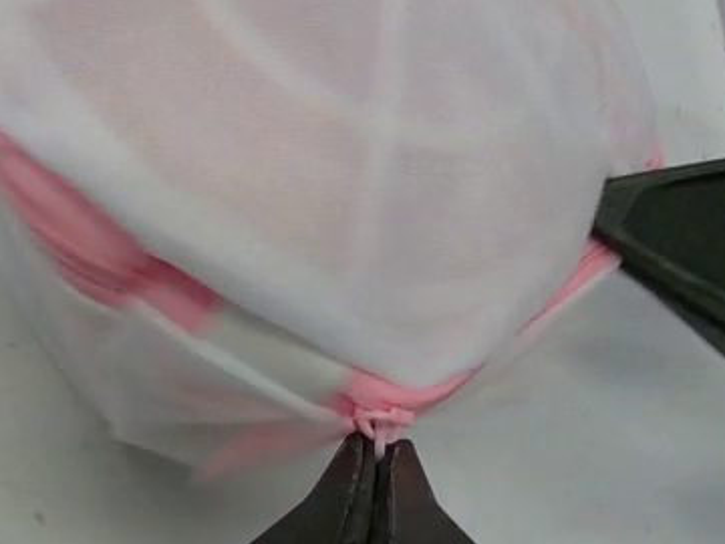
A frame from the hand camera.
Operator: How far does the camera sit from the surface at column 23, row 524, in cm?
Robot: 22.1 centimetres
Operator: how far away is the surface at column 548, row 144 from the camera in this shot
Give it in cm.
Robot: 16.7 centimetres
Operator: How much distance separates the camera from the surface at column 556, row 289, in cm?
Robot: 16.2 centimetres
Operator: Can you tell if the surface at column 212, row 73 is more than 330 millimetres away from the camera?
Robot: no
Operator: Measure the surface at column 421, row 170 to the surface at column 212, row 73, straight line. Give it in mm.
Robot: 39 millimetres
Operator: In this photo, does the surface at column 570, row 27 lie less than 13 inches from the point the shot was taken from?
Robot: yes
